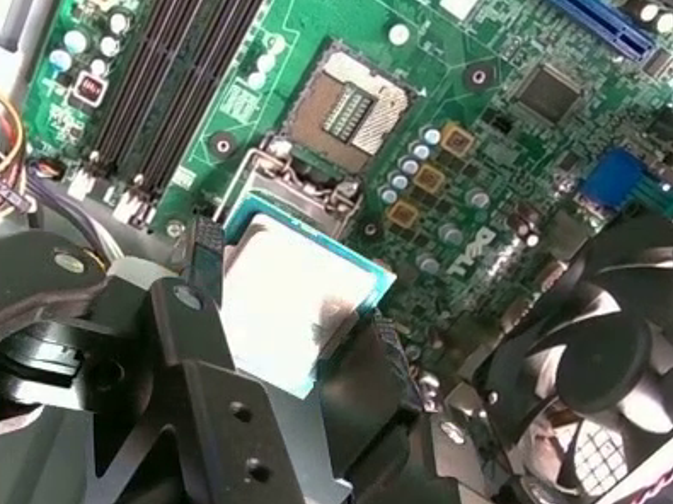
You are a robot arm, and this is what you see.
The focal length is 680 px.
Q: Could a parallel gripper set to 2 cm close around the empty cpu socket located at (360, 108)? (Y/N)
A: N.
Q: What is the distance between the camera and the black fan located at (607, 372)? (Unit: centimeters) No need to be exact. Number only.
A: 22
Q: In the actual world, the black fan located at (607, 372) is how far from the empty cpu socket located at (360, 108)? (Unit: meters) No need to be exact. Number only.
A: 0.14
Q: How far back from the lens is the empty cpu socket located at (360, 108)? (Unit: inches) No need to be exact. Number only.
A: 11
